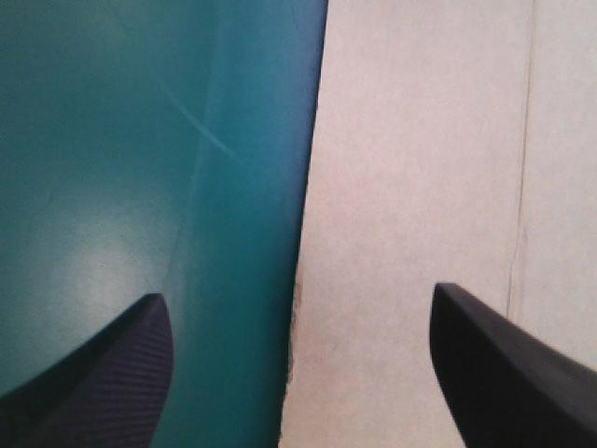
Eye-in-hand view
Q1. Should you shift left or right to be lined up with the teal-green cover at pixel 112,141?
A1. Left.

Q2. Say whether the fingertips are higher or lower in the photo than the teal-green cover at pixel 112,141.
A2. Lower.

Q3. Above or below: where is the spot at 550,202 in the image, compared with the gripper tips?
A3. Above.

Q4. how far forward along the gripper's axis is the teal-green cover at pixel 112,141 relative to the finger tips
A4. 11.3 cm.

